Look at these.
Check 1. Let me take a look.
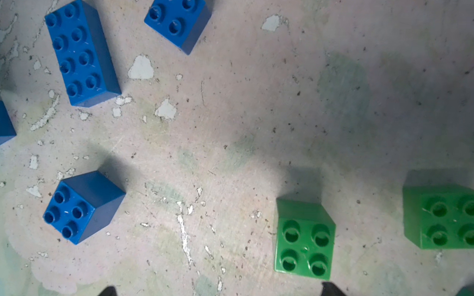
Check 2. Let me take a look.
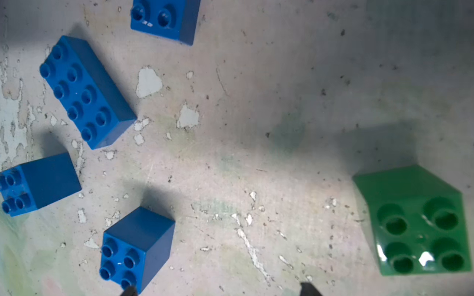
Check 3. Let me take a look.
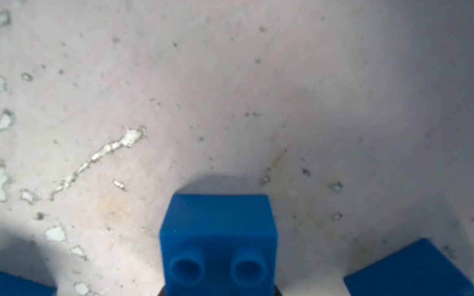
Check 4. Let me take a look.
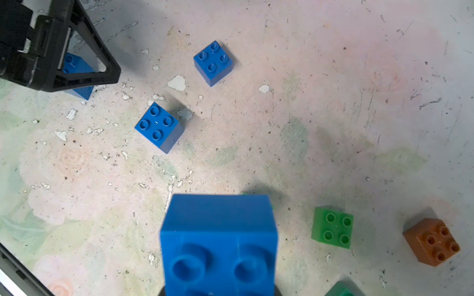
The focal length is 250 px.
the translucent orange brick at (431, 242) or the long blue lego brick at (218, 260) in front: long blue lego brick
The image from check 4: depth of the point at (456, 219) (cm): 29.0
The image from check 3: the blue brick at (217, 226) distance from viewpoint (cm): 6.9
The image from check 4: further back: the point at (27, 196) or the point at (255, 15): point at (255, 15)
